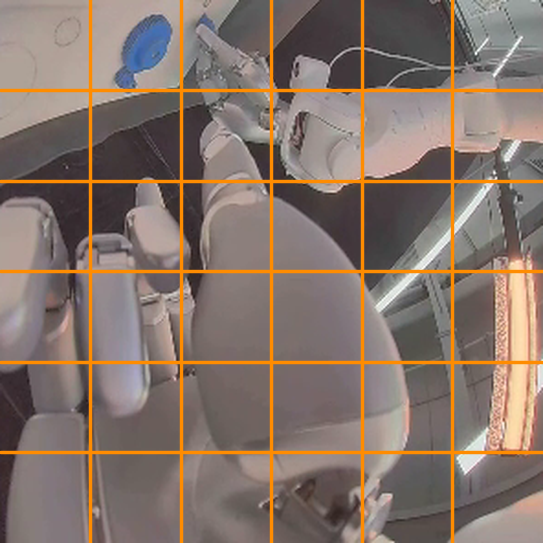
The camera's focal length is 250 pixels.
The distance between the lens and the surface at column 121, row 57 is 187 mm.
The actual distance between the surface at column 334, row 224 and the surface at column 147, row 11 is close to 1089 mm.
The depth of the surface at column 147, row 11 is 163 mm.
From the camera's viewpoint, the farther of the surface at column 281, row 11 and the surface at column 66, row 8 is the surface at column 281, row 11.
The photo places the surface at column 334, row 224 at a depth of 1168 mm.
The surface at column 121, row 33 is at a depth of 160 mm.
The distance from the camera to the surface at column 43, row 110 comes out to 144 mm.
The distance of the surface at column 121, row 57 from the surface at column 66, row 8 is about 104 mm.
